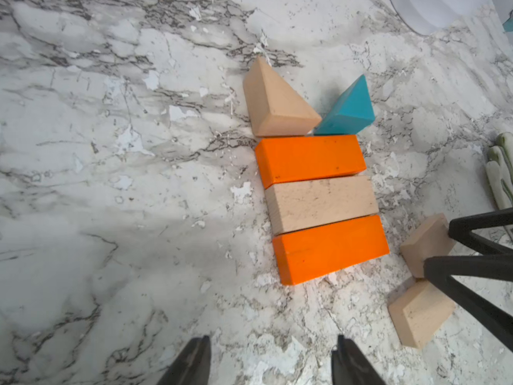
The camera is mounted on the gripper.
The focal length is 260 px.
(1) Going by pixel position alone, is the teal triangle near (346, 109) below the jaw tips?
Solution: no
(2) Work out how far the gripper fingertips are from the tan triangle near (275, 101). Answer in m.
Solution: 0.126
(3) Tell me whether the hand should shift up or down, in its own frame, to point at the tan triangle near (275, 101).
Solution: up
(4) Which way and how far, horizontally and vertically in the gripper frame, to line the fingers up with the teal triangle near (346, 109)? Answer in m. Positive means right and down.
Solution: (0.058, -0.057)
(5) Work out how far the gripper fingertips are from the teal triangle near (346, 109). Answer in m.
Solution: 0.157
